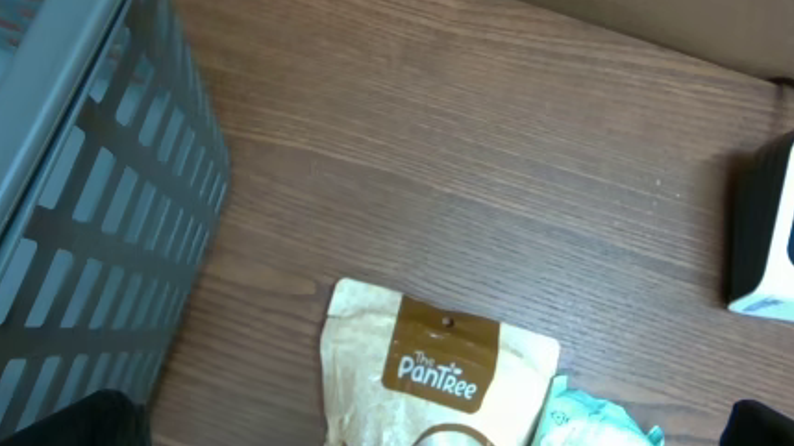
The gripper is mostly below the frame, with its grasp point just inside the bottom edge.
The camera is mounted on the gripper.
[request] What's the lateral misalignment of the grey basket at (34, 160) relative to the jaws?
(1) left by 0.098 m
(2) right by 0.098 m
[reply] (1)
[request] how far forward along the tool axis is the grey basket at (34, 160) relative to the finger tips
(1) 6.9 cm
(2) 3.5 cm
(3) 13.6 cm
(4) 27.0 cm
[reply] (1)
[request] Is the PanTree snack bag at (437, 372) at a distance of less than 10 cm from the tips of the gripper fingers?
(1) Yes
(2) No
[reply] (2)
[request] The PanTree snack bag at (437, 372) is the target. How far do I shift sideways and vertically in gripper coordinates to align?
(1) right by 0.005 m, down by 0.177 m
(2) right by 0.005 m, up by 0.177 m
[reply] (1)
